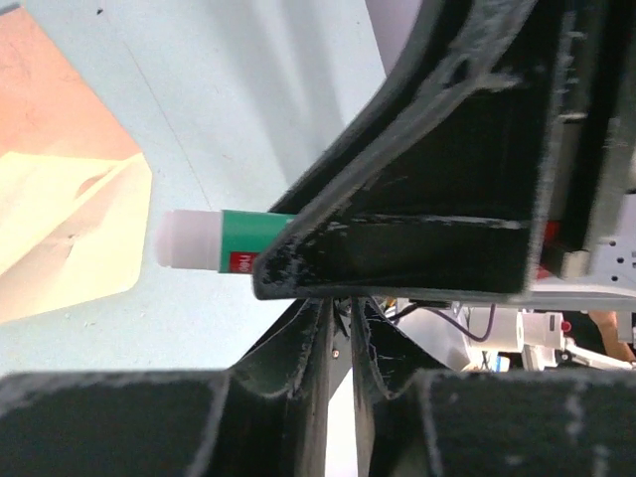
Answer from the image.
Is the glue stick at (x=209, y=241) leftward or rightward of the gripper?
Pretty sure it's left.

